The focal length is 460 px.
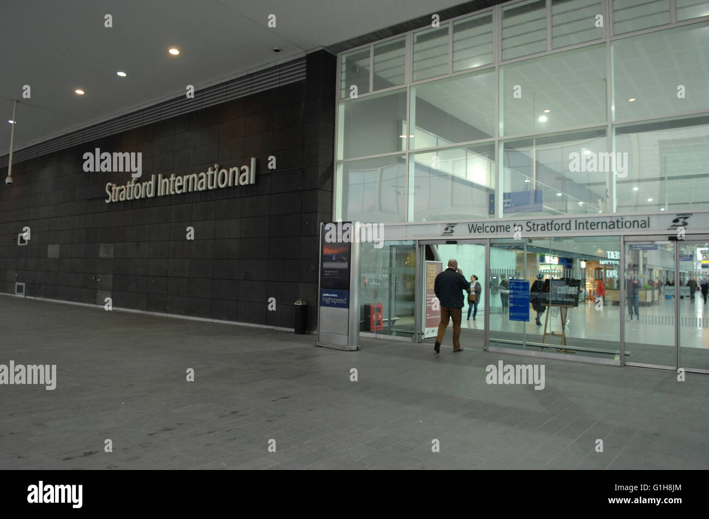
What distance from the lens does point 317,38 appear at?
35.5ft

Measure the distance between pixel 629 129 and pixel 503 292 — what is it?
3653 millimetres

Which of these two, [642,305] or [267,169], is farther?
[267,169]

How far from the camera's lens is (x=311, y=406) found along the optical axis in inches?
200

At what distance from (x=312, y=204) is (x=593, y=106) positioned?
6.28 m

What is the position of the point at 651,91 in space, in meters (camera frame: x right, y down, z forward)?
(5.14, -2.92, 7.88)

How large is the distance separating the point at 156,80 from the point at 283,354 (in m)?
9.98

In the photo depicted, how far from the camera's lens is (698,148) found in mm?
7488

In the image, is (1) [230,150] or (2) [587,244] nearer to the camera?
(2) [587,244]

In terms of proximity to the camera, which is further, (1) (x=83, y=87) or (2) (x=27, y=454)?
(1) (x=83, y=87)

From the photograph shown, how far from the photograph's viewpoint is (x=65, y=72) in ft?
43.2

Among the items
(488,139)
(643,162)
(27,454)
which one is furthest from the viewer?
(488,139)

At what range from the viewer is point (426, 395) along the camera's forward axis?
5.67m

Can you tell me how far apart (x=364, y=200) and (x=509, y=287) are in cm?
404

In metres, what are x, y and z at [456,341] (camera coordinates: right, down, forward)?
(1.98, 1.58, 8.79)

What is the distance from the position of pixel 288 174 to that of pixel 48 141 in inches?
584

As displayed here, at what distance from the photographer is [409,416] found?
15.7ft

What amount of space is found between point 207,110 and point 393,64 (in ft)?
19.9

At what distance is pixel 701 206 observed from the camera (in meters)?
7.25

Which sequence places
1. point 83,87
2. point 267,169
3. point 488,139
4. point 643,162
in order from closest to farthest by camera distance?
point 643,162 → point 488,139 → point 267,169 → point 83,87

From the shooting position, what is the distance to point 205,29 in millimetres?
10516

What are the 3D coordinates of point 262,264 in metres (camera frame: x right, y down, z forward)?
(-2.42, 0.14, 12.01)
